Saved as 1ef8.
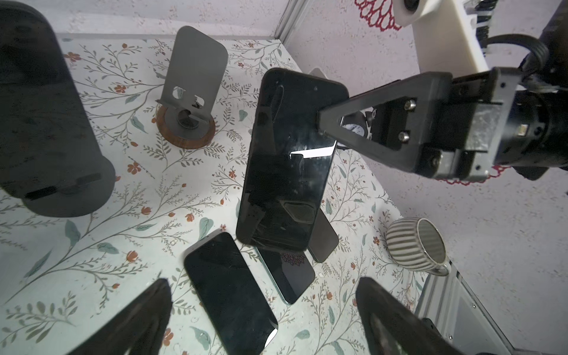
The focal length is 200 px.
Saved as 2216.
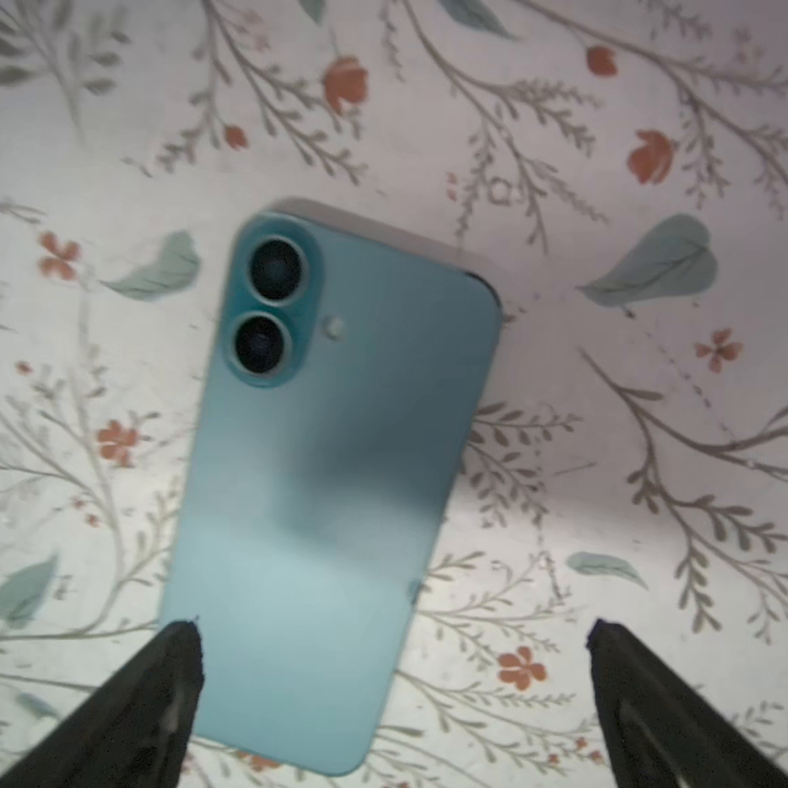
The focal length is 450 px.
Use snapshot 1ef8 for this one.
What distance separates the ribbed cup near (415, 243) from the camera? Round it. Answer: The ribbed cup near (415, 243) sits about 38 centimeters away.
